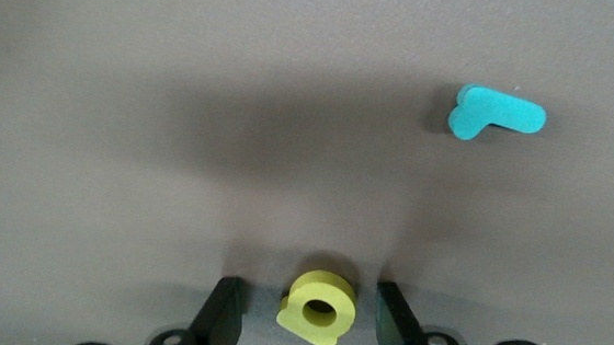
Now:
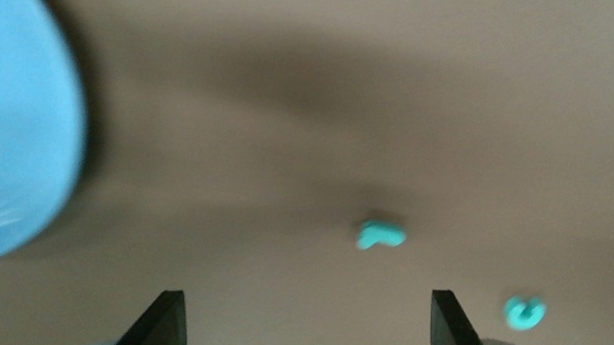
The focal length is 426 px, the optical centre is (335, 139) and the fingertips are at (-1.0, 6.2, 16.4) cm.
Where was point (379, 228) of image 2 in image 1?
[491, 93]
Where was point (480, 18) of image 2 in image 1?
out of view
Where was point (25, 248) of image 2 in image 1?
out of view
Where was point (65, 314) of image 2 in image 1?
out of view
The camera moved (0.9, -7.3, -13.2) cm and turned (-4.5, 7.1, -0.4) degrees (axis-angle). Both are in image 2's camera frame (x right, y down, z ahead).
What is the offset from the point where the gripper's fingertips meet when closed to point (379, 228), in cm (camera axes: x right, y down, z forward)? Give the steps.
Same point in image 1: (491, 93)
Lens distortion: small
With the camera's turn undone = (491, 93) rotated by (4.5, -7.1, 0.4) degrees = (435, 62)
Parallax in y = 62 - 228 = -166 px
Pixels from centre = 62 - 139 = -77 px
Depth = (focal length · move down - pixels from centre · move ahead) / parallax = (426 · (-7.3) - (-77) · (-13.2)) / (-166) = (-3109.8 - 1016.4) / (-166) = -4126.2 / (-166) = 24.9 cm
Right of the camera = (x - centre x) · depth / focal length = (379 - 335) · 24.9 / 426 = 2.6 cm
Down from the camera = (y - centre y) · depth / focal length = (228 - 139) · 24.9 / 426 = 5.2 cm
From the fingertips = (right, down, depth) - fingertips = (2.6, 5.2, 24.9) - (-1.0, 6.2, 16.4) = (3.6, -1.0, 8.5) cm
Between the fingers? no
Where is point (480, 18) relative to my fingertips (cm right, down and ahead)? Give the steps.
Same point in image 1: out of view, so can't triangulate
Estimated depth ≈ 22.0 cm
Right of the camera = (x - centre x) · depth / focal length = (480 - 335) · 22.0 / 426 = 7.5 cm
Down from the camera = (y - centre y) · depth / focal length = (18 - 139) · 22.0 / 426 = -6.2 cm
From the fingertips = (right, down, depth) - fingertips = (7.5, -6.2, 22.0) - (-1.0, 6.2, 16.4) = (8.5, -12.4, 5.6) cm
Between the fingers? no
